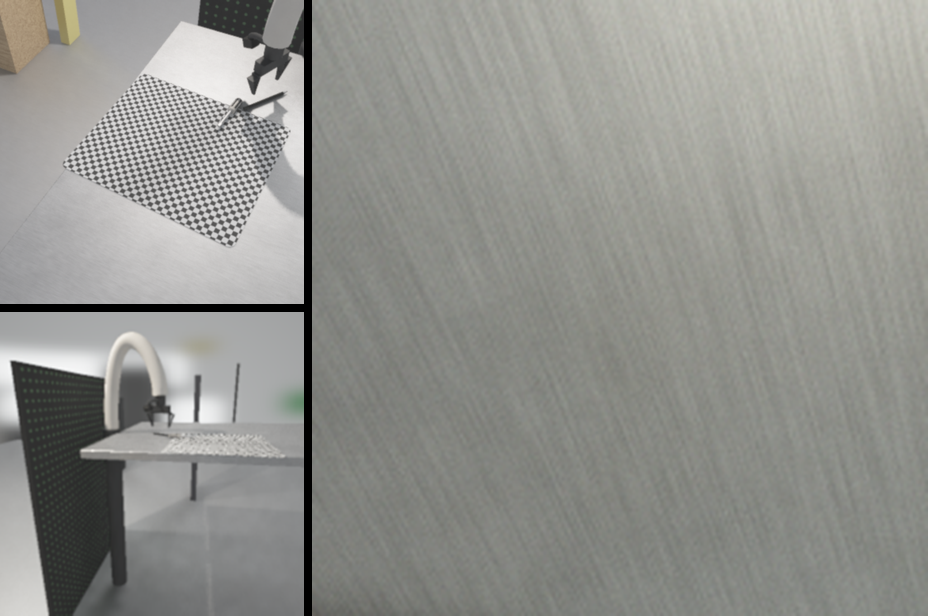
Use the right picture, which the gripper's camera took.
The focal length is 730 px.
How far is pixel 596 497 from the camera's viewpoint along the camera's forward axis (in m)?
0.12

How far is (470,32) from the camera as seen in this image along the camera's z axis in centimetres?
10.6

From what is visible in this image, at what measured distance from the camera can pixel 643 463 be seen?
4.85 inches

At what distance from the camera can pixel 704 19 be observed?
113mm
